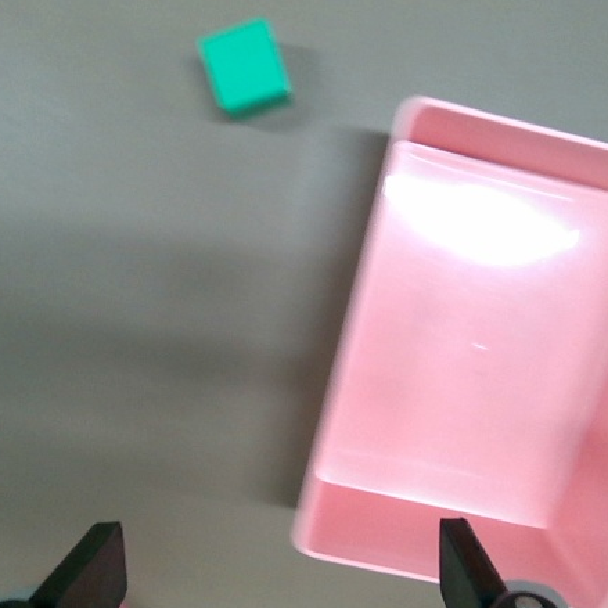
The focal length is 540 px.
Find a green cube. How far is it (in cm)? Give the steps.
Position in the image: (241, 54)
Edge pixels: (209, 80), (280, 56)
Size in pixels = sqrt((280 - 209)^2 + (80 - 56)^2) = 75 px
Physical size ≈ 5.2 cm
Depth = focal length * physical size / size in pixels = 540 * 5.2 / 75 = 37.4 cm
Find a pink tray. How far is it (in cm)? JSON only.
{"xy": [553, 283], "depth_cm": 44.3}
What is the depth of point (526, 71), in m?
0.408
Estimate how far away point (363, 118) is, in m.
0.417
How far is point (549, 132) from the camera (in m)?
0.332
